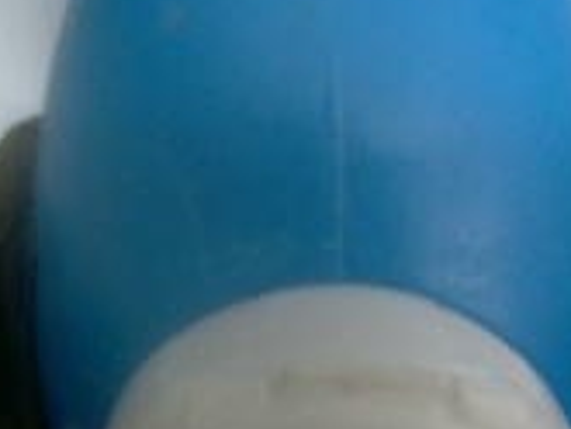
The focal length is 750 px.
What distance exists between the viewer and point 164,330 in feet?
0.225

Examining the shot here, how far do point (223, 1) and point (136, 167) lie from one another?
18 mm

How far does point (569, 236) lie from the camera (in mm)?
74

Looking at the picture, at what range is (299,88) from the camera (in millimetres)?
68

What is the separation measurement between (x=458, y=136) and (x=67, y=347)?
43 millimetres

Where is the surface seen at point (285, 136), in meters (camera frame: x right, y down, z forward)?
(0.000, -0.007, 0.068)

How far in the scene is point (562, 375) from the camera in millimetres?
74

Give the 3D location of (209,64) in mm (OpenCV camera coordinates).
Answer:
(-7, -14, 69)

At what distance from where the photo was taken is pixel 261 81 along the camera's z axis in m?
0.068

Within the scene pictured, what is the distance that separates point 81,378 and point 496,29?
2.07 inches

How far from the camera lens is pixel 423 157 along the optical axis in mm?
69

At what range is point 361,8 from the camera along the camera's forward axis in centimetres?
7.0

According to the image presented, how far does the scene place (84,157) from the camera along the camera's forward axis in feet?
0.240

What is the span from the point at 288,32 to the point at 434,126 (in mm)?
16

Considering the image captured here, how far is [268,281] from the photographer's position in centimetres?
6.7

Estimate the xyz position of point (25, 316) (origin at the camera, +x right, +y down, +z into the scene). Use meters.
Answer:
(-0.027, 0.011, 0.078)

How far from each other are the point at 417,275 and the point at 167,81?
29mm
